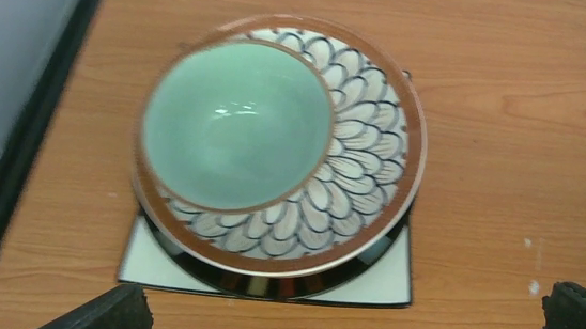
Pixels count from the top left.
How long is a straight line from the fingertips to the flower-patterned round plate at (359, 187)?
That's about 21.6 centimeters.
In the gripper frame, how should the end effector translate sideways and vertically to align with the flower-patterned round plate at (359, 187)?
It's 1.2 centimeters to the right and 7.9 centimeters down.
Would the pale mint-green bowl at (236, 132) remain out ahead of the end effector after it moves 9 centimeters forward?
yes
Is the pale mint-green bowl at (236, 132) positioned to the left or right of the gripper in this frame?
Confirmed: left.
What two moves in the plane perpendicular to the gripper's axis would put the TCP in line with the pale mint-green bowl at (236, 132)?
In the gripper's frame, pointing the fingers straight at the pale mint-green bowl at (236, 132) calls for a shift of 7.9 centimeters to the left and 4.3 centimeters down.
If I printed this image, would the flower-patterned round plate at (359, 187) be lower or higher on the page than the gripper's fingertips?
In the image, the flower-patterned round plate at (359, 187) appears higher than the gripper's fingertips.
